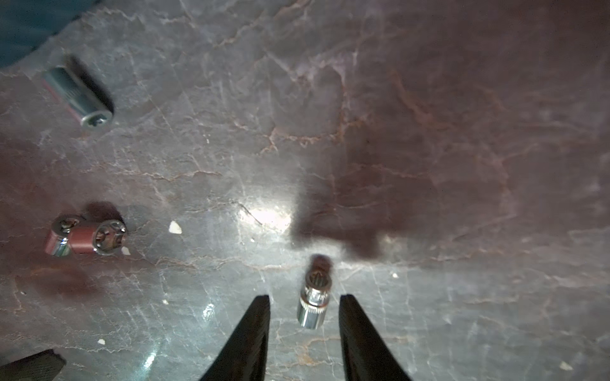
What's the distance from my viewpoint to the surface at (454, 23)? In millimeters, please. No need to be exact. 73
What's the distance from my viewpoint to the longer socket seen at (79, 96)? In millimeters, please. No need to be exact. 100
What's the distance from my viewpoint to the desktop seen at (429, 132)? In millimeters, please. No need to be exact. 86
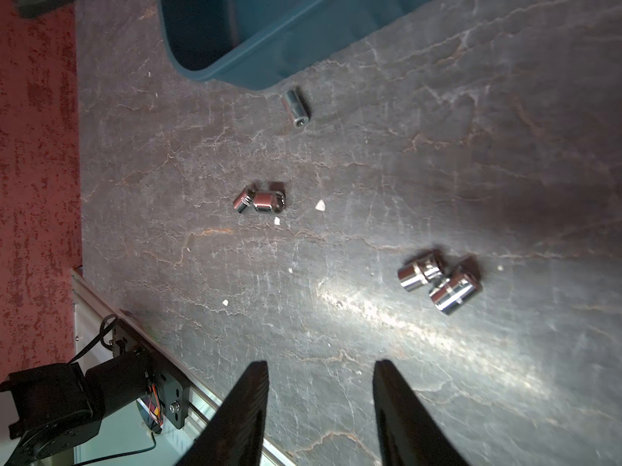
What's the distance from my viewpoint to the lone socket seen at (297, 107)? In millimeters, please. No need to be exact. 203
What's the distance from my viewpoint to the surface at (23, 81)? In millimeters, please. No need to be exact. 444
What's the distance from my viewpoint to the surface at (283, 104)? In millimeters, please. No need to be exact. 210
